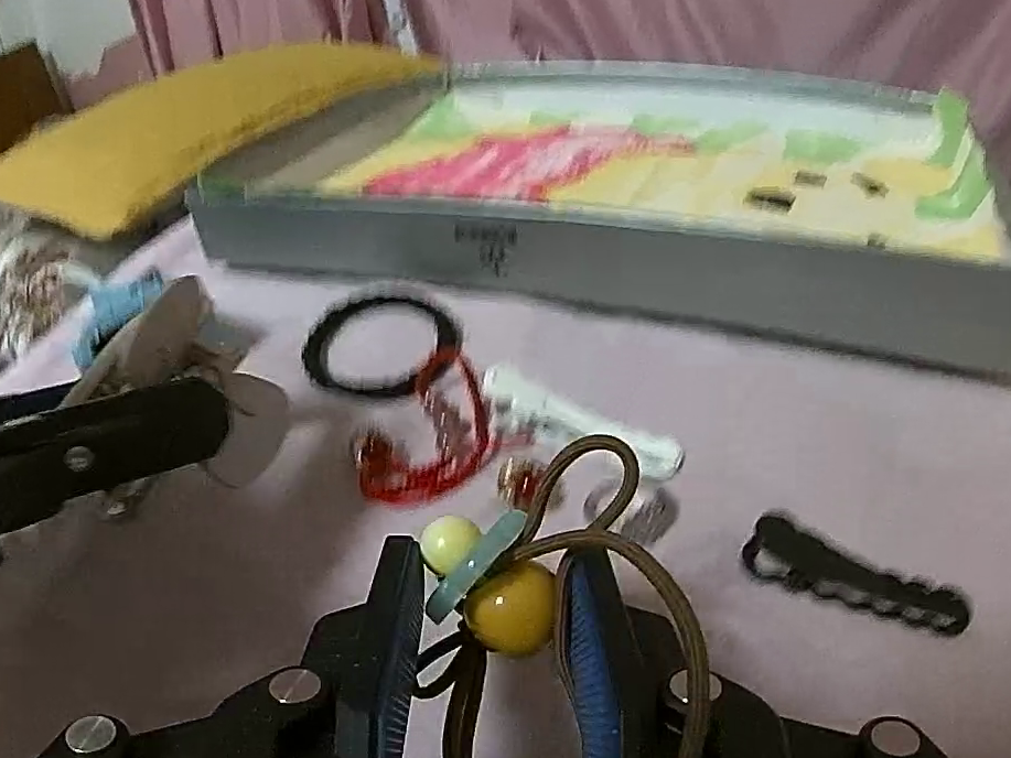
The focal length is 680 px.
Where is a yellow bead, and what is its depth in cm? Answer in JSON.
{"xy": [513, 605], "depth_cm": 10.3}
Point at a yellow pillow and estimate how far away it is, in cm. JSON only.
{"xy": [121, 158], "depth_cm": 55.4}
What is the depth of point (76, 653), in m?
0.14
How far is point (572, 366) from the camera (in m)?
0.20
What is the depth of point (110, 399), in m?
0.12
